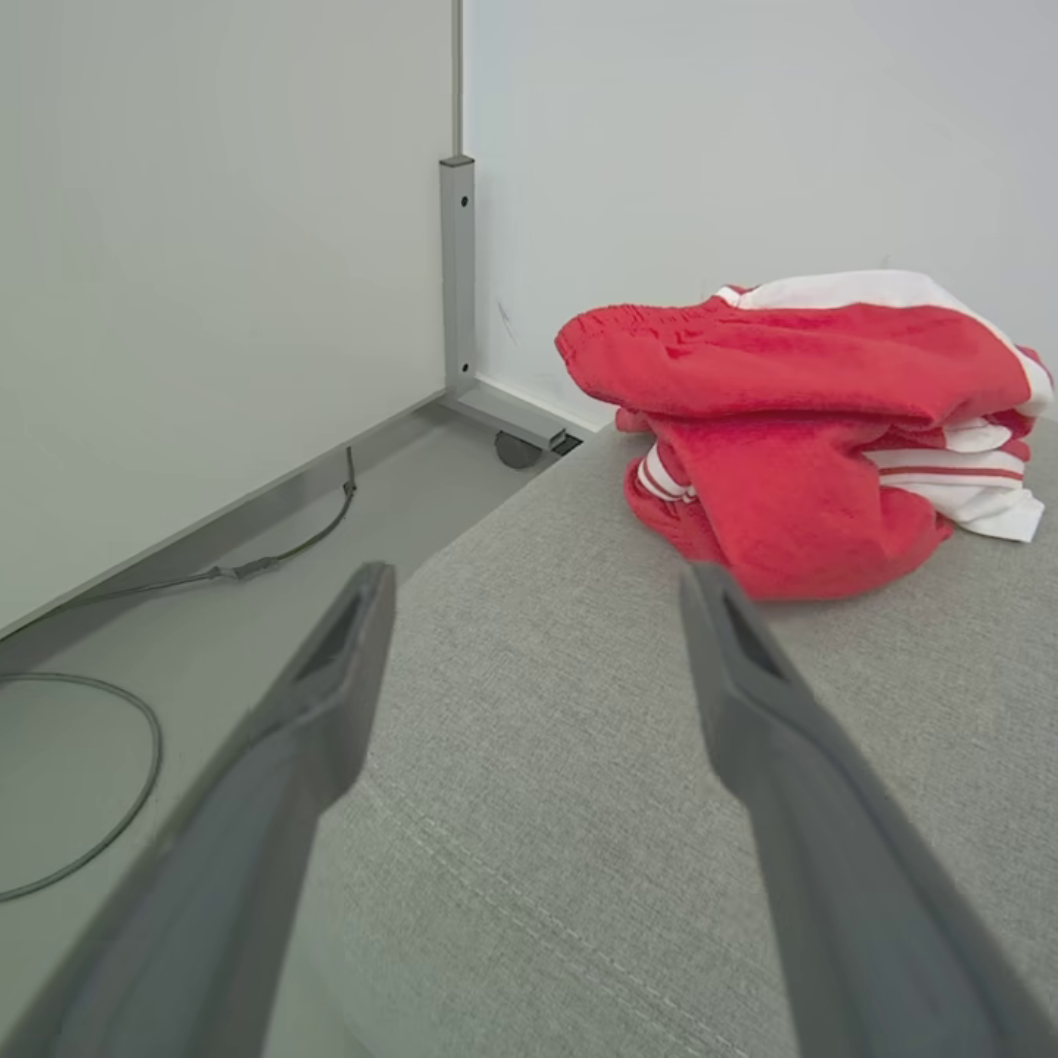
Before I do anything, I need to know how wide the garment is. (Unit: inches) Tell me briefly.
It measures about 7.5 in.

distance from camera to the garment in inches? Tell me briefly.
Close to 10.9 in.

